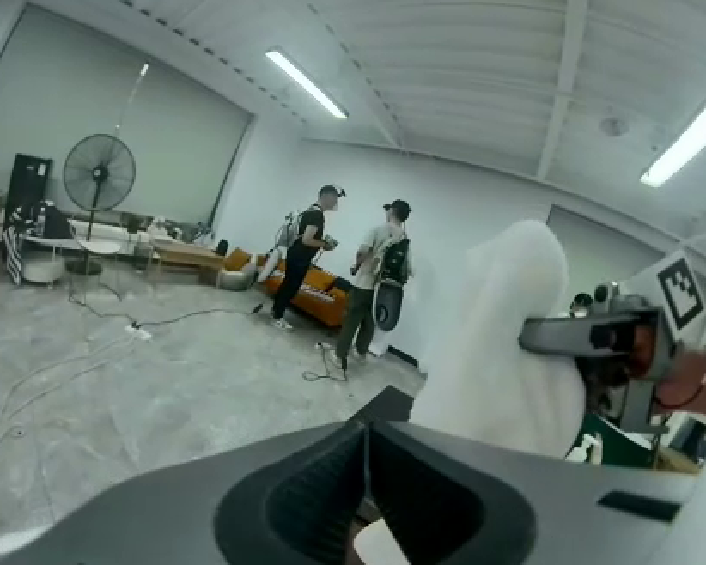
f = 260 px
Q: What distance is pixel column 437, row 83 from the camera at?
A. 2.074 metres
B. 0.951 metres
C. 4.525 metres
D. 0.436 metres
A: A
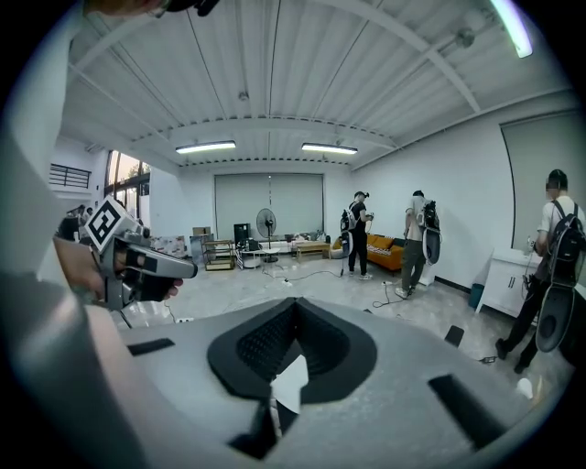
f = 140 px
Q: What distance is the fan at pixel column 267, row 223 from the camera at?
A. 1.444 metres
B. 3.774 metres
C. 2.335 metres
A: B
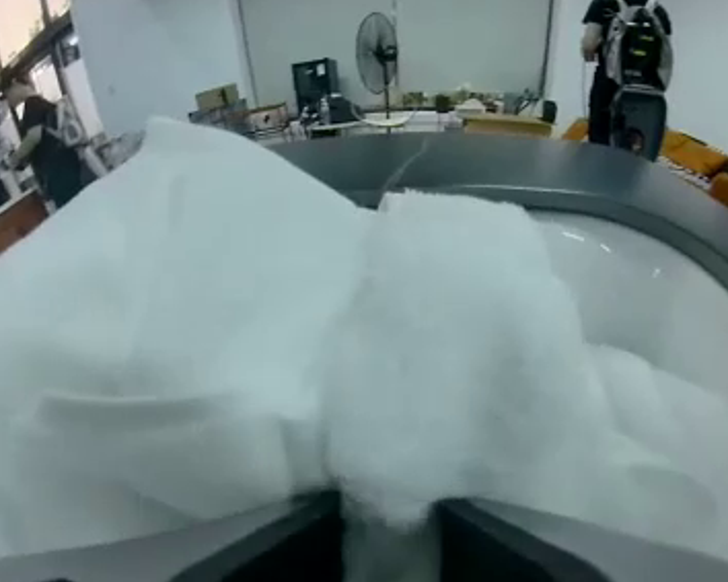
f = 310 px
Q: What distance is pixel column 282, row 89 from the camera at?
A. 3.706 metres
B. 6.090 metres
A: A
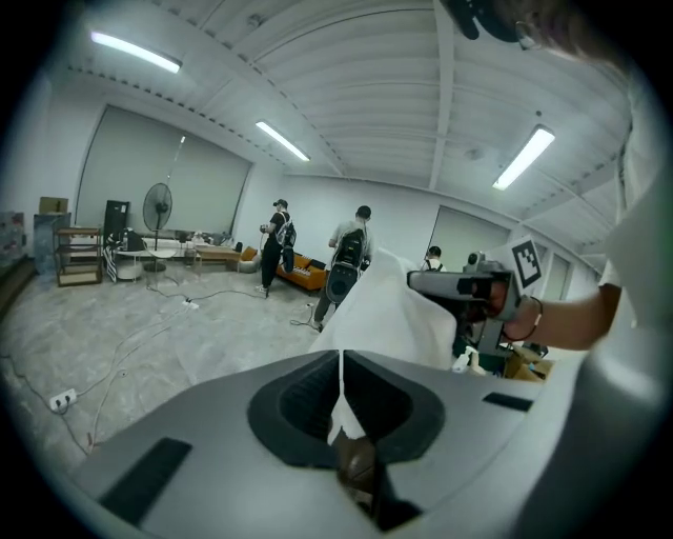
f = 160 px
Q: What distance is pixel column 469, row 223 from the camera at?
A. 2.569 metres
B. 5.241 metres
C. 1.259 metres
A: A
